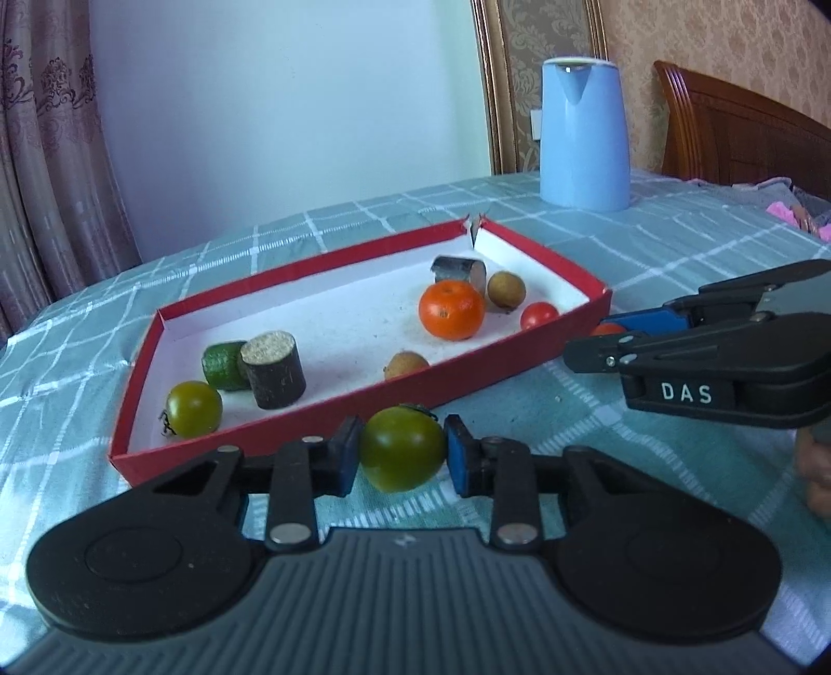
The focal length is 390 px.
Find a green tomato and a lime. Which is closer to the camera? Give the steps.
Green tomato: pixel (401, 448), depth ≈ 13.2 cm
Lime: pixel (194, 409), depth ≈ 19.0 cm
Comparison: 13.2 < 19.0
Closer to the camera: green tomato
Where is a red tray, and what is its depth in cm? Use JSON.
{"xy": [312, 416], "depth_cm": 17.4}
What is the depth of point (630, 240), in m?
0.382
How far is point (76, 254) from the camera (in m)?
0.861
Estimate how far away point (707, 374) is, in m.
0.095
